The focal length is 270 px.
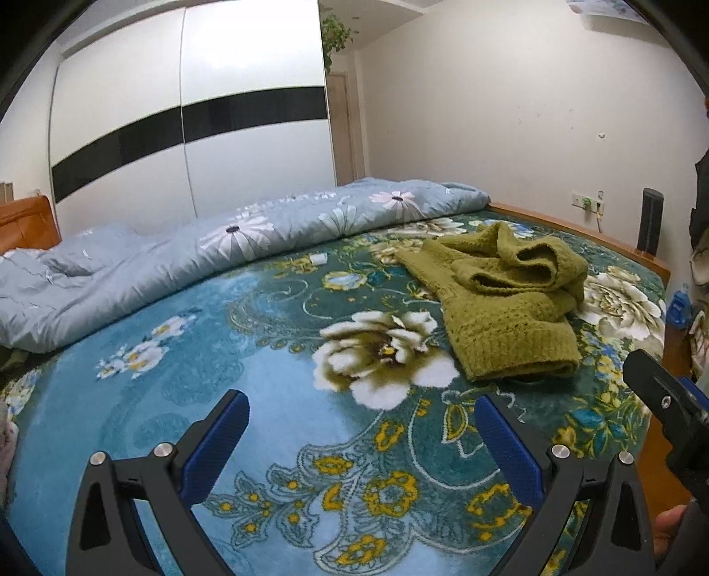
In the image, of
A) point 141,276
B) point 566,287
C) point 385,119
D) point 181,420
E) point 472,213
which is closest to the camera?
point 181,420

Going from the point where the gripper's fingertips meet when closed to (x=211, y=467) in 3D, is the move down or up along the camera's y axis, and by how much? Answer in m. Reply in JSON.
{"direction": "down", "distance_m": 0.018}

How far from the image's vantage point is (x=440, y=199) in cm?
79.4

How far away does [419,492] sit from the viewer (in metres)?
0.159

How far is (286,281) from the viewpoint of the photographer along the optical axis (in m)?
0.496

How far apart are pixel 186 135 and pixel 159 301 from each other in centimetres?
148.7

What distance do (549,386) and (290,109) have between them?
6.839 feet

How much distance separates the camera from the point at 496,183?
6.150 feet

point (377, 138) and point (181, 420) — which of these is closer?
point (181, 420)

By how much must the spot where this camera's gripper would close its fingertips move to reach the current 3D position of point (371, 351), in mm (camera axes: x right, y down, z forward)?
(13, 9, 167)

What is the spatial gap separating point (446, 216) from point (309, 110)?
153.0 centimetres

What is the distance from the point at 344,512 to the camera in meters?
0.151

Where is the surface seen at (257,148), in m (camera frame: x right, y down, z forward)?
(-0.695, -1.115, 1.518)

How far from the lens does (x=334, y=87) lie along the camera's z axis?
273.3 centimetres

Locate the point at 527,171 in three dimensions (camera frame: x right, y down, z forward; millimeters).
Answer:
(1280, -1065, 1576)

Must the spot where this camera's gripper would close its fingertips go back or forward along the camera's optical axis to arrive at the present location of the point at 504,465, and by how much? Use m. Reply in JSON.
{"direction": "back", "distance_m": 0.053}

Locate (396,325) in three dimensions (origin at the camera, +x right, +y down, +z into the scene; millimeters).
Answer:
(47, 17, 337)

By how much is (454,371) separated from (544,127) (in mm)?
2104

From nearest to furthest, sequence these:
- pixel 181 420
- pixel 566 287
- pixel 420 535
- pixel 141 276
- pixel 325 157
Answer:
pixel 420 535
pixel 181 420
pixel 566 287
pixel 141 276
pixel 325 157

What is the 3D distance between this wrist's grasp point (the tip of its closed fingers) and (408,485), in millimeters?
103

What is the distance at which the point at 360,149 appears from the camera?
325.5 centimetres

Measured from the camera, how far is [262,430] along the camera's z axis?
0.715 ft

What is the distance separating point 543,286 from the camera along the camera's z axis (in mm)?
252

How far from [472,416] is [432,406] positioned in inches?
1.46

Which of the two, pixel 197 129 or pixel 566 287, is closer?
pixel 566 287

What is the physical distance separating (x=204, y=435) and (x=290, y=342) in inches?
10.21

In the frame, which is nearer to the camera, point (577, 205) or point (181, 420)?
point (181, 420)
